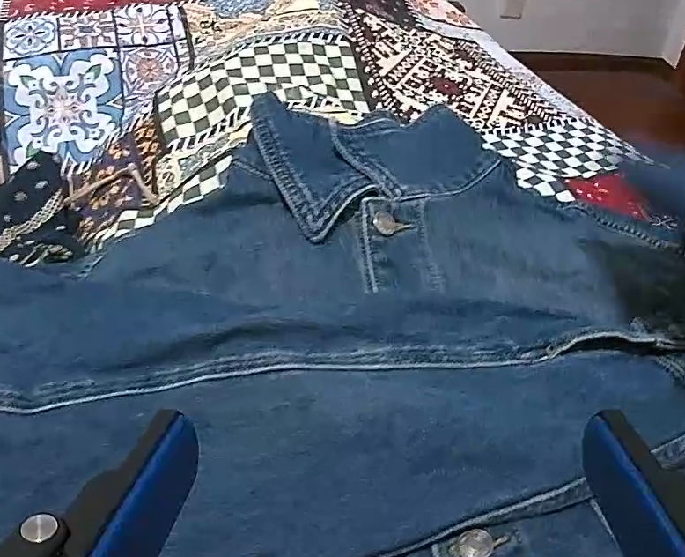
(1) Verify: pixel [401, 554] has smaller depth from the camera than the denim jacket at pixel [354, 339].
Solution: Yes.
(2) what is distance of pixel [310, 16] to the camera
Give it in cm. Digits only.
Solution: 51.6
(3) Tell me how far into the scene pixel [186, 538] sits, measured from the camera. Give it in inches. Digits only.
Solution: 8.4
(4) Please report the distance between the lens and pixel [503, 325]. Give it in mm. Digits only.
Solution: 299
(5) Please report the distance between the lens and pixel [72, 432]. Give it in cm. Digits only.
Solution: 23.2
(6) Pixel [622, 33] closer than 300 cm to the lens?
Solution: Yes.
